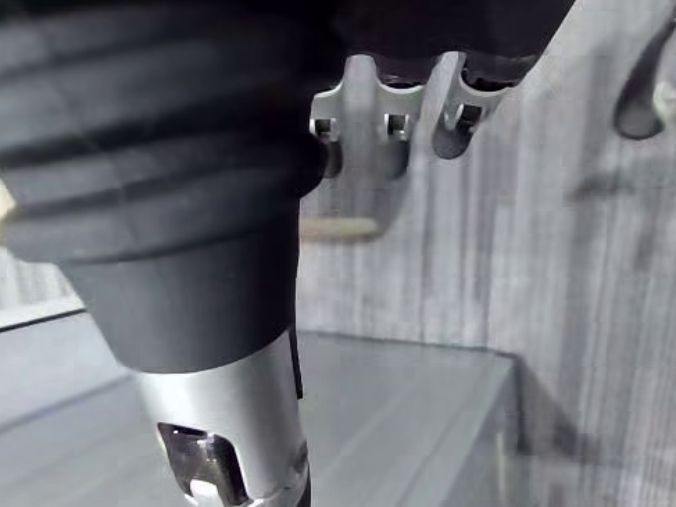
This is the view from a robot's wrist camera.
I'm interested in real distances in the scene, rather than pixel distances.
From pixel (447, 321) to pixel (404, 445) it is 12.9 inches.
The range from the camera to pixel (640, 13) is 19.4 inches.
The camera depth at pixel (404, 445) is 13.9 inches.
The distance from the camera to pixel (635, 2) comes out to 19.4 inches.
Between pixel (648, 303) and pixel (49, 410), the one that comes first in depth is pixel (49, 410).
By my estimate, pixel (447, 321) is 25.8 inches from the camera.
